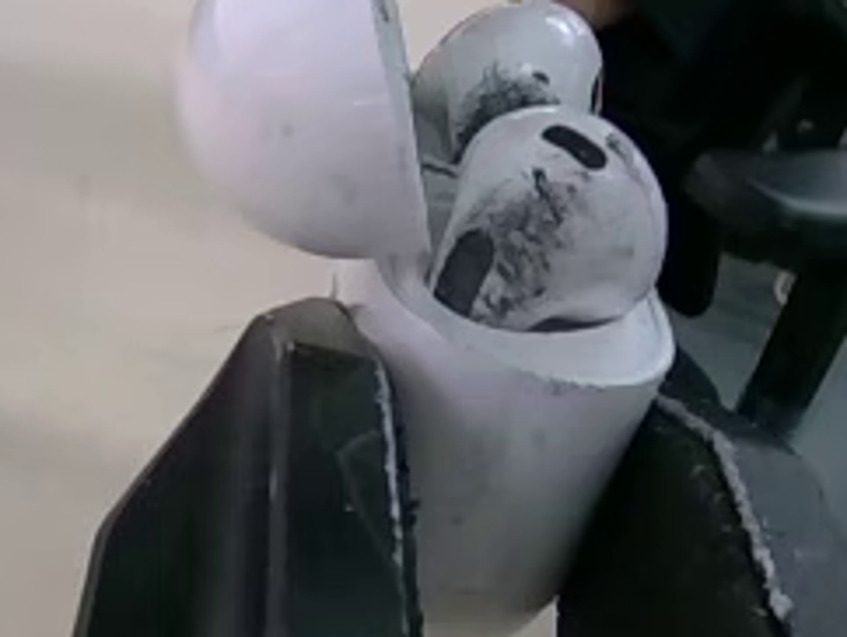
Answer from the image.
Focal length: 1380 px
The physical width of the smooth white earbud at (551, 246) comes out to 1.2 centimetres.
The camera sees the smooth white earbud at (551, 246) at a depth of 7.7 centimetres.
